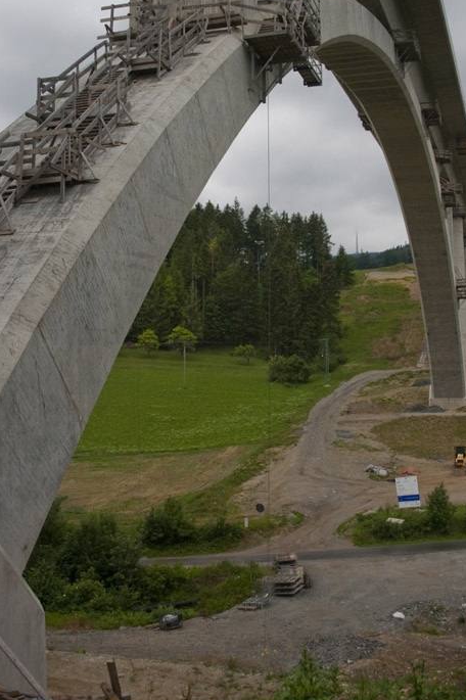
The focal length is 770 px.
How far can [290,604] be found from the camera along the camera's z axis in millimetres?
17530

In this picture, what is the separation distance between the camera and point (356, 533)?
80.5ft

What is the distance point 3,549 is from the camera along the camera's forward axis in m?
7.05

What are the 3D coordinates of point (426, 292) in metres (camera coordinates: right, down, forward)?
(9.43, -2.80, 37.15)

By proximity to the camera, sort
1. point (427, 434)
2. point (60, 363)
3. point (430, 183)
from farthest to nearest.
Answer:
point (427, 434)
point (430, 183)
point (60, 363)

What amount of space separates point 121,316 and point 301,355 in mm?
65365

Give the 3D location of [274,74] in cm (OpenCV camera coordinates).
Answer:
(74, -491, 1329)

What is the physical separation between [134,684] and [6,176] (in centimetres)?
724

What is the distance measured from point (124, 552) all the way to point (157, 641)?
5.11 meters

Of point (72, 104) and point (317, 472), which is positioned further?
point (317, 472)

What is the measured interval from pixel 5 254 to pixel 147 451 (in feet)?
114

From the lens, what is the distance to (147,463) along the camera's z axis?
128 feet

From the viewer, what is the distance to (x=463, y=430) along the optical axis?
1499 inches

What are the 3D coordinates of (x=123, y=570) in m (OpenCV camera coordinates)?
(-2.77, 5.55, 19.90)

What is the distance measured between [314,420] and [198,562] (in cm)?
2247

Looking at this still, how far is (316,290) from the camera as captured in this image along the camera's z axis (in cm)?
7883

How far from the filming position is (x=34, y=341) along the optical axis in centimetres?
730

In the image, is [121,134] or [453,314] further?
[453,314]

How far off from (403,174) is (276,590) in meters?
18.7

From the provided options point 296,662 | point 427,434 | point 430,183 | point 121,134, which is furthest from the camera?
point 427,434

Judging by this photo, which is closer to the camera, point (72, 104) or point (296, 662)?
point (72, 104)

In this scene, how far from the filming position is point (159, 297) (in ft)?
255

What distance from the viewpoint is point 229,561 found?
21.9 meters
